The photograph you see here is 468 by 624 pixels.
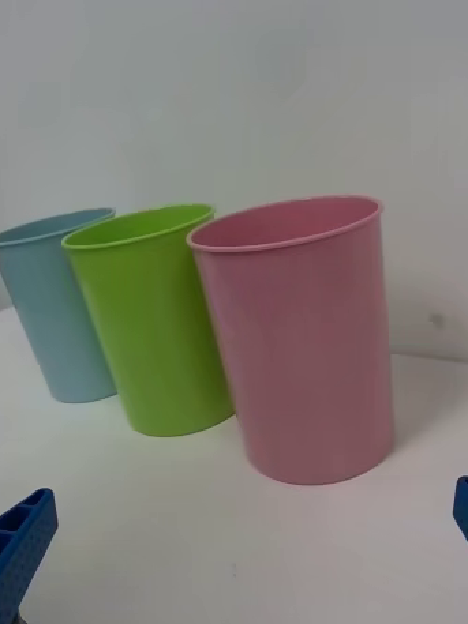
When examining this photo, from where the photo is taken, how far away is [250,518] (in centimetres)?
43.9

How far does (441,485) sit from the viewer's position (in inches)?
16.84

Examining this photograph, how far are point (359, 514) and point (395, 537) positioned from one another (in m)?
0.036

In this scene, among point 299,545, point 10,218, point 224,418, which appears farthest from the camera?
point 10,218

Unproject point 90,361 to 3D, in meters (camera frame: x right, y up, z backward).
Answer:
(-0.180, -0.063, -0.681)

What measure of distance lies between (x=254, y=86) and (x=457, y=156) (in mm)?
255

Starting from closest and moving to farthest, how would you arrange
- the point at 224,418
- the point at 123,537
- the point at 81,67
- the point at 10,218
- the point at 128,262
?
the point at 123,537, the point at 128,262, the point at 224,418, the point at 81,67, the point at 10,218

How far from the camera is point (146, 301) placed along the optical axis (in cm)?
52.5

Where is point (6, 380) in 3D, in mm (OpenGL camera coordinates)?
(-347, -106, -821)

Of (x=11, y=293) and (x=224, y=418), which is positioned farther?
(x=11, y=293)

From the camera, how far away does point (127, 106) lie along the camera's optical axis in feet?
2.594

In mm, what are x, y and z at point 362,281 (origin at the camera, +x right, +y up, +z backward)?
(97, 23, -405)

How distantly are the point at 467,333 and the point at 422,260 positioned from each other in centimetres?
9.7

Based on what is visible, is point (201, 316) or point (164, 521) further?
point (201, 316)

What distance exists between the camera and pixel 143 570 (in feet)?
1.343

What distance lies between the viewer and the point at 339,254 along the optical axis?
387 mm

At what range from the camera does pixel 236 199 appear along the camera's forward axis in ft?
2.406

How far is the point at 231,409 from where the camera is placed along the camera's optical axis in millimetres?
595

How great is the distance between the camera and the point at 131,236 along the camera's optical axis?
25.79 inches

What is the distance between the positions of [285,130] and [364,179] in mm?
114

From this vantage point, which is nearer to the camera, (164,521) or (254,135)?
(164,521)

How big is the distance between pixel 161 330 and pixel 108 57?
1.498ft

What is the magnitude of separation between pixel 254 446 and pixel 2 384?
49.5cm
